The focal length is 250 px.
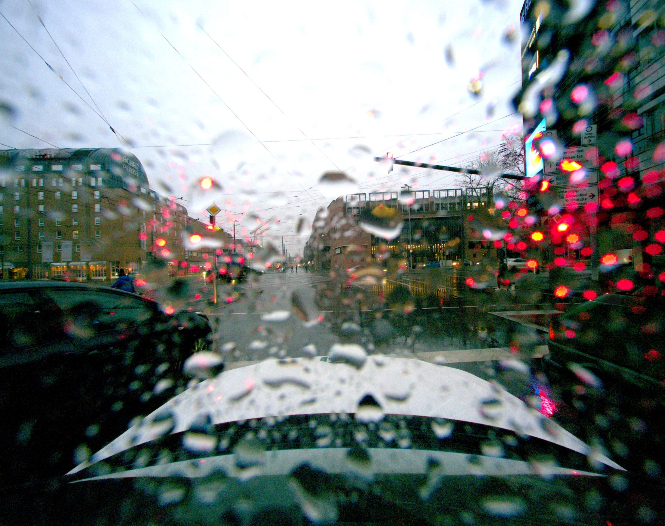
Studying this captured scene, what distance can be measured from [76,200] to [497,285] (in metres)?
75.8

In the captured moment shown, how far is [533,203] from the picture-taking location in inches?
498

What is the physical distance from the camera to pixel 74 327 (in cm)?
196

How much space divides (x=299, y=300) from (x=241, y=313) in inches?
120

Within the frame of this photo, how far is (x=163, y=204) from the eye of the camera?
978cm

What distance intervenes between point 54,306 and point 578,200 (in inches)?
674

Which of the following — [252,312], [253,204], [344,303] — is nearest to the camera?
[252,312]

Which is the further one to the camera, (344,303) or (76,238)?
(76,238)

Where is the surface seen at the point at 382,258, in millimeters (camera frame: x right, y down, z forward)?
(10635, -618, 58393)

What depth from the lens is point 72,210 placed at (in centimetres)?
5258

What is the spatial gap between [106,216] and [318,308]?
218 ft

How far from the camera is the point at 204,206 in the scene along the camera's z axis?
411 inches

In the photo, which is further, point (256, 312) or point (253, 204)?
point (253, 204)

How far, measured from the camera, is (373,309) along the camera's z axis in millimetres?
8217

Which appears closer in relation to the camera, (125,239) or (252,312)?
(252,312)

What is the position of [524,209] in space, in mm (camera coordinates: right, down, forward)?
(9653, -2659, 12856)

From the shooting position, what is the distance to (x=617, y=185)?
434 inches

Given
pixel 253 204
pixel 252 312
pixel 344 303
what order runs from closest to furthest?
pixel 252 312 < pixel 344 303 < pixel 253 204

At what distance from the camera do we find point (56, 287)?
2027mm

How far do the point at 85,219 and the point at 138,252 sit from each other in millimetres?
10965

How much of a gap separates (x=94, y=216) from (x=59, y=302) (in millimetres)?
71229

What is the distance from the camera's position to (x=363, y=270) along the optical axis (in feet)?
92.2

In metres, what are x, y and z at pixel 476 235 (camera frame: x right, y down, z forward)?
(36.00, -6.69, 64.18)
